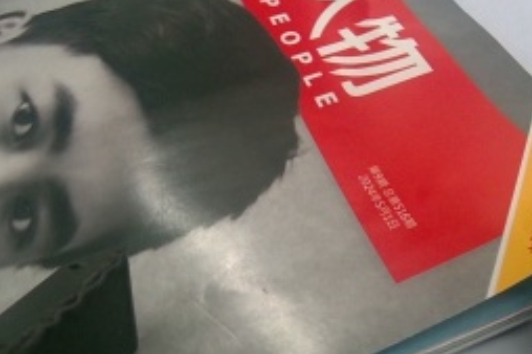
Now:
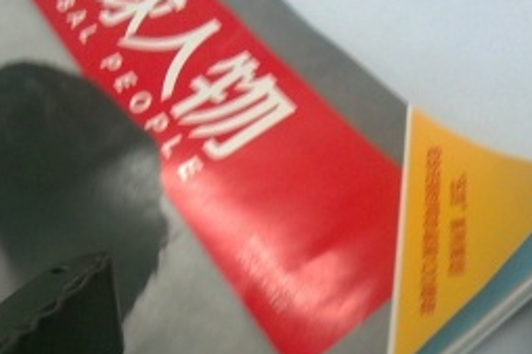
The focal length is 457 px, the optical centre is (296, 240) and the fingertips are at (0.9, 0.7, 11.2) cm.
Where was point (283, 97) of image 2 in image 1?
[422, 58]
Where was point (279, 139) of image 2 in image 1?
[412, 92]
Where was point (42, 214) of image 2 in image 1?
[190, 106]
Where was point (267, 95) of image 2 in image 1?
[407, 54]
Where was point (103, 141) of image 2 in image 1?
[252, 63]
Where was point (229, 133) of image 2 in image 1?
[366, 78]
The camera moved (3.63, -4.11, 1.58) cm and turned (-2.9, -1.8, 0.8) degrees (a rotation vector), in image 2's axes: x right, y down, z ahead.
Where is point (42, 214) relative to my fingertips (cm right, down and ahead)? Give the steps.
Same point in image 1: (190, 106)
Lens distortion: small
With the camera's turn undone = (190, 106) rotated by (2.9, 1.8, -0.8) degrees = (201, 83)
Shift in x = 201 - 42 = 159 px
Pixels from centre = 201 - 296 = -95 px
Depth = (focal length * move right - pixels from centre * move ahead) / shift = (457 * 3.63 - (-95) * 1.58) / 159 = (1658.91 - (-150.1)) / 159 = 1809.01 / 159 = 11.4 cm
Right of the camera = (x - centre x) * depth / focal length = (42 - 296) * 11.4 / 457 = -6.3 cm
Down from the camera = (y - centre y) * depth / focal length = (214 - 240) * 11.4 / 457 = -0.6 cm
From the fingertips = (right, down, depth) - fingertips = (-6.3, -0.6, 11.4) - (0.9, 0.7, 11.2) = (-7.2, -1.3, 0.2) cm
Between the fingers? no
